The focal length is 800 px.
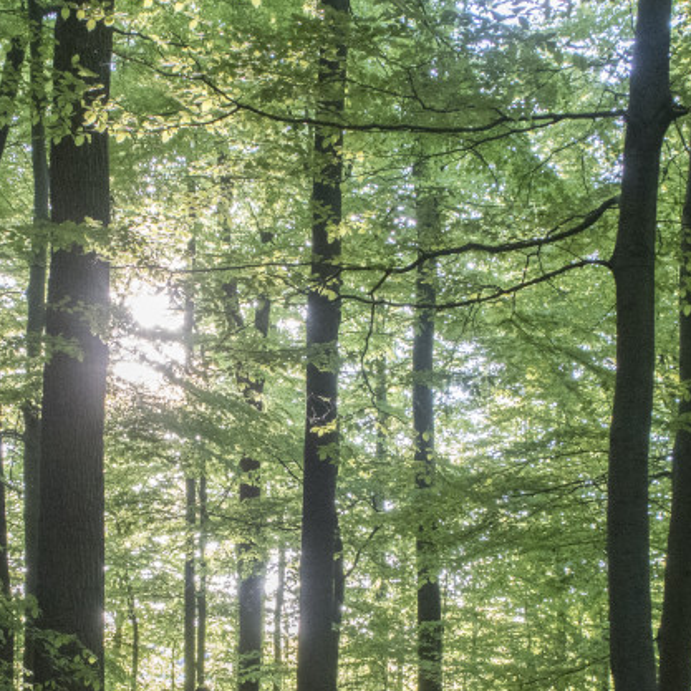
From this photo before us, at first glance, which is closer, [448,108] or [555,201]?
[448,108]

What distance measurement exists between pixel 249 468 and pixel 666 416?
8432mm

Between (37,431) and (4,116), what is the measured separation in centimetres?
388

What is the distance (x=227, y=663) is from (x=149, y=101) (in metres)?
17.7

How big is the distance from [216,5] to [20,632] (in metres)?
8.42

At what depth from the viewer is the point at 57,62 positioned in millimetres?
7962

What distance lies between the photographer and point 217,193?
7080 millimetres

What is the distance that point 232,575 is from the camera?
1949 centimetres

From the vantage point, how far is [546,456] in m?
8.46

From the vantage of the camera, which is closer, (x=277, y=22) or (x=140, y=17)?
(x=140, y=17)

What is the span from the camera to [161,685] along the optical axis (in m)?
23.7

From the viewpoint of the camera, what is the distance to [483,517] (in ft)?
27.5

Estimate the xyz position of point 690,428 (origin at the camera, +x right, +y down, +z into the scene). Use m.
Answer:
(2.85, 0.69, 6.65)

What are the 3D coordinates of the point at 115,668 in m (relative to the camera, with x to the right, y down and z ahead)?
(-2.59, 3.63, 8.66)

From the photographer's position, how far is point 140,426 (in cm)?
1003

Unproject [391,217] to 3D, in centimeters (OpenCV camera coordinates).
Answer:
(38, -104, 667)

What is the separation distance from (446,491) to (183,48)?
4708 mm

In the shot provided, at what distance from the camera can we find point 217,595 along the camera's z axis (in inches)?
743

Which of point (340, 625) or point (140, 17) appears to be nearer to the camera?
point (140, 17)

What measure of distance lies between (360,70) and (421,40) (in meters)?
0.59

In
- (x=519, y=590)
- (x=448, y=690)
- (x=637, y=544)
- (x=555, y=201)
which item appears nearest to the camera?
(x=637, y=544)

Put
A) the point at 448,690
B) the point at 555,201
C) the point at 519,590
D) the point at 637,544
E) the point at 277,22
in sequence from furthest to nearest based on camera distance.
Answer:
the point at 448,690
the point at 519,590
the point at 277,22
the point at 555,201
the point at 637,544

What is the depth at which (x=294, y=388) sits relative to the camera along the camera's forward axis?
58.1 ft
